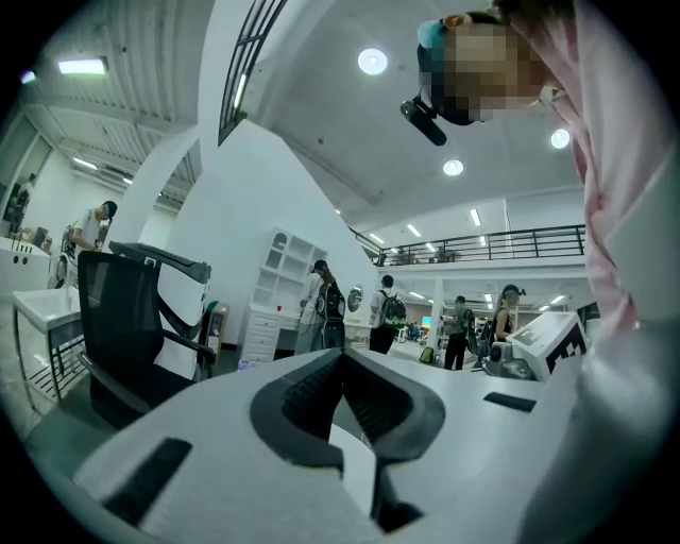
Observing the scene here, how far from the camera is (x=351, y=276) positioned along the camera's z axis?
3.227 meters

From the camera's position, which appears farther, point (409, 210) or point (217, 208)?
point (409, 210)

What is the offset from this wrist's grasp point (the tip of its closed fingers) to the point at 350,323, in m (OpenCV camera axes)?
(0.193, 0.942, 2.791)

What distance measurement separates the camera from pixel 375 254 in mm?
6458

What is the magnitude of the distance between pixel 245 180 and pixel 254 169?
0.245 m

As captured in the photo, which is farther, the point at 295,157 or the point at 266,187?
the point at 295,157

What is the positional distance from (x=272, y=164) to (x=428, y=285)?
17.606 ft

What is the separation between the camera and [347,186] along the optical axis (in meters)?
6.006

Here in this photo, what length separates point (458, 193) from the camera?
4590 mm

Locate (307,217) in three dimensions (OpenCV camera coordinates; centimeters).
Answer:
(-54.6, -91.8, 265.1)

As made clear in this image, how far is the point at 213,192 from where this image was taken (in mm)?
1767

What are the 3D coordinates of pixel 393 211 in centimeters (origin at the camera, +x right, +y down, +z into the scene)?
(234.0, -252.6, 647.1)

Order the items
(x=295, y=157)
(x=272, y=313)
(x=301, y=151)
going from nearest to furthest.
(x=272, y=313)
(x=295, y=157)
(x=301, y=151)

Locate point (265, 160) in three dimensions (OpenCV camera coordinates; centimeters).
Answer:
(-122.1, -180.7, 219.6)

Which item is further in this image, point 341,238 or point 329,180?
point 329,180

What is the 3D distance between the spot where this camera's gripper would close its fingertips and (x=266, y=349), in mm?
1990

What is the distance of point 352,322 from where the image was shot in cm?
312.3

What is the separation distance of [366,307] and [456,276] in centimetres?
273.5

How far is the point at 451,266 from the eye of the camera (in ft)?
13.118

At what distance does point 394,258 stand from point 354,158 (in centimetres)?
401.0

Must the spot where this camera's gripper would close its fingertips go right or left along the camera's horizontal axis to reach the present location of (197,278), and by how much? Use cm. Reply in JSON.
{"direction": "left", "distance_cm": 90.7}

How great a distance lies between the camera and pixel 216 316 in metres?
1.309

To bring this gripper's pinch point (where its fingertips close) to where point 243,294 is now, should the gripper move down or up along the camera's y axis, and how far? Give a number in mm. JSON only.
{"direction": "down", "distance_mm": 287}

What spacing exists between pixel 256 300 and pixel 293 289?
0.567 meters

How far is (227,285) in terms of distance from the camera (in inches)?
74.85

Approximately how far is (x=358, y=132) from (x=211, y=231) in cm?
476.3

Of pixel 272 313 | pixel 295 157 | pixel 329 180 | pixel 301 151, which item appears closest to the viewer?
pixel 272 313
